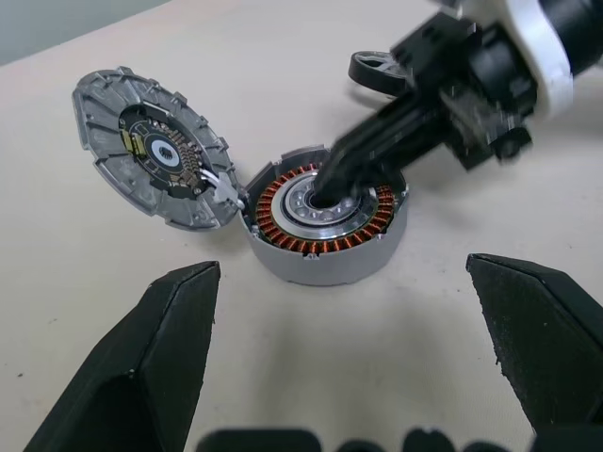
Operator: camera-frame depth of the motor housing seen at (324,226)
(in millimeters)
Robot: About 173 millimeters from the camera.
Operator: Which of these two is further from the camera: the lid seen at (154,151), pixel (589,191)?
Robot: That's pixel (589,191).
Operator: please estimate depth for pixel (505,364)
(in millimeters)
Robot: Estimated at 86 millimeters.
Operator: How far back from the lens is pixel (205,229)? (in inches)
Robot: That's 5.9 inches.
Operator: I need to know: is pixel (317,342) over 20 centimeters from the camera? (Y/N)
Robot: N
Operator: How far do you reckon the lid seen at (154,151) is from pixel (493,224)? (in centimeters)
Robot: About 16.6 centimeters, straight-line.
